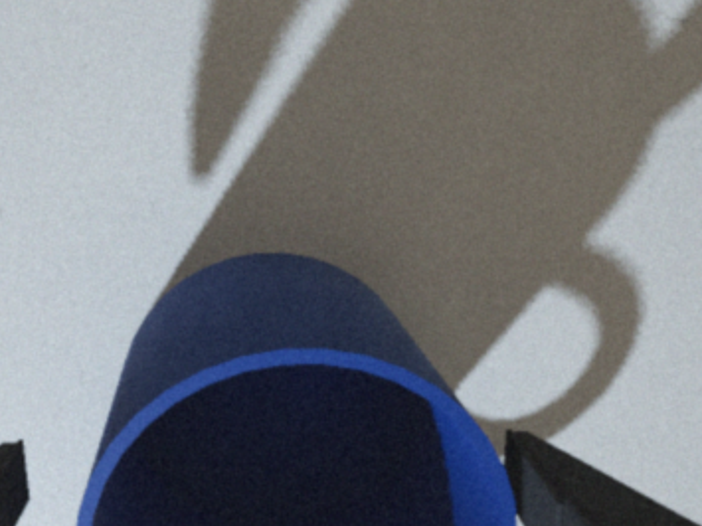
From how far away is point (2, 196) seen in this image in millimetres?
211

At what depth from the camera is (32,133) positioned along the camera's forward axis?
20.8 centimetres

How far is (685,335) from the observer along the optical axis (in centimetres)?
25.5

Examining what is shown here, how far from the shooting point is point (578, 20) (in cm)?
22.7

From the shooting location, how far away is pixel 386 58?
22.0cm

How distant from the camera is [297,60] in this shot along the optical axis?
0.216 m

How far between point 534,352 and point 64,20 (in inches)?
6.51

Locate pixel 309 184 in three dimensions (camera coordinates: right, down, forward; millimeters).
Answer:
(-12, -22, 225)

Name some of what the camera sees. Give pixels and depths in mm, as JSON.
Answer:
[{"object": "mug", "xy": [293, 483], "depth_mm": 241}]

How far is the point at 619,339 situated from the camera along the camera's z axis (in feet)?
0.826

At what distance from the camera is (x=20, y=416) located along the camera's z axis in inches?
8.88

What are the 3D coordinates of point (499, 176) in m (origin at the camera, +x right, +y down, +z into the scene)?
(0.042, -0.024, 0.234)

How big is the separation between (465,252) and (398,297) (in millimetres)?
23
